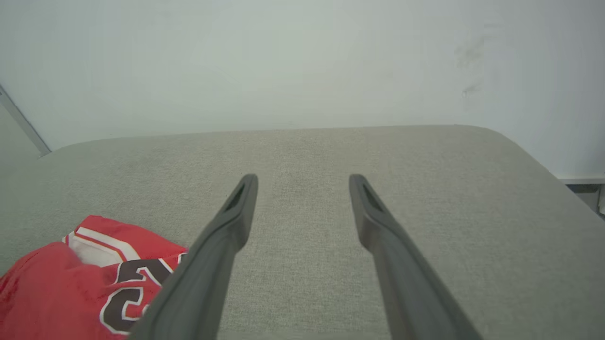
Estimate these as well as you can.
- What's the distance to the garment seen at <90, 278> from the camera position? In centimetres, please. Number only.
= 19.6
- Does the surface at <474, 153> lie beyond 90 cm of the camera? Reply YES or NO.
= NO.
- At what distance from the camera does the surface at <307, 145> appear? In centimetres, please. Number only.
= 43.7
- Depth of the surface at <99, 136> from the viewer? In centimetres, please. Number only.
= 79.0
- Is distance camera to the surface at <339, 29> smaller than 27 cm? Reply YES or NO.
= NO.
